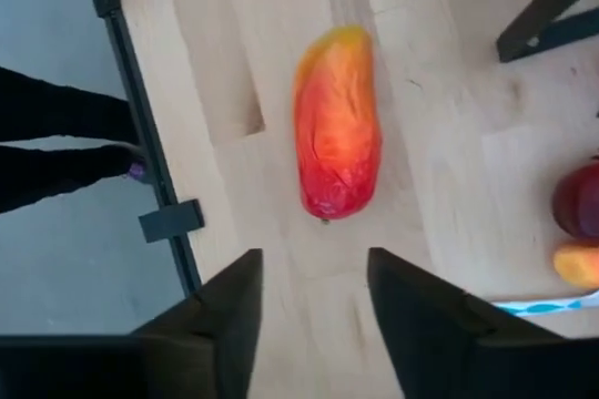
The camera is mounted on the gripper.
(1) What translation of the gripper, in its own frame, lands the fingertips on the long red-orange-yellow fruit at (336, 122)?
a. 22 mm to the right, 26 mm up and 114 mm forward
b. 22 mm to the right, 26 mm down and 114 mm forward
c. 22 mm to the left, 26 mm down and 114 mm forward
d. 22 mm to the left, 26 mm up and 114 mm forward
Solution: a
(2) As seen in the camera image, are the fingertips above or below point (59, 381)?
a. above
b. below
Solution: a
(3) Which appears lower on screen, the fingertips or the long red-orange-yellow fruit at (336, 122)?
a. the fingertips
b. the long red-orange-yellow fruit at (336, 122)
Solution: a
